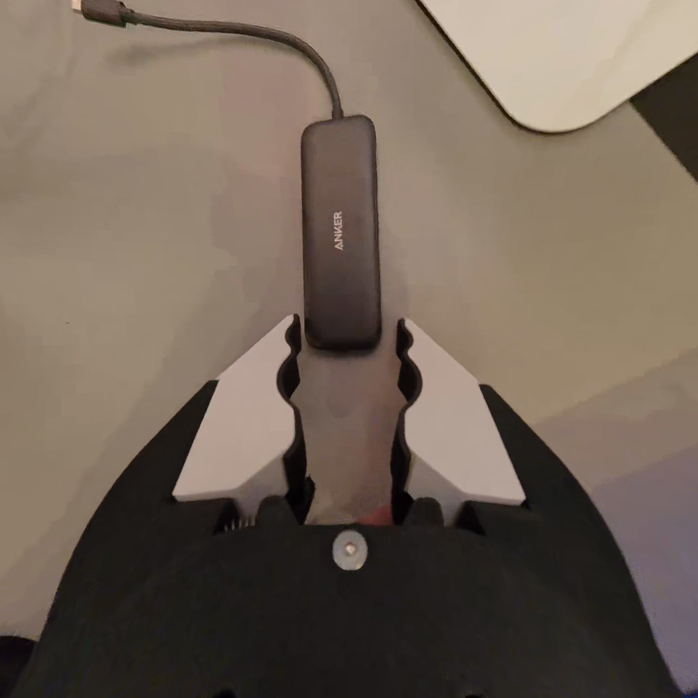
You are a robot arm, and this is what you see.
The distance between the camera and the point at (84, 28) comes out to 19.3 cm.
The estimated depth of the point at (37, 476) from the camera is 19.2 cm.
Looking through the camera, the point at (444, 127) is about 15.3 cm away.
